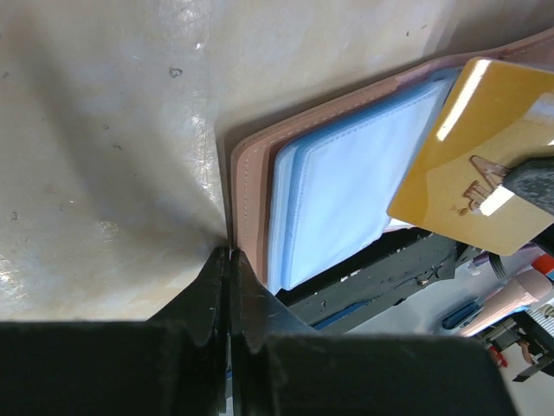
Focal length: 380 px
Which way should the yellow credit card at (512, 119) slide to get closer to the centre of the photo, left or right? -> left
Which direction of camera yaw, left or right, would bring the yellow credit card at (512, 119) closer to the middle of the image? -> right
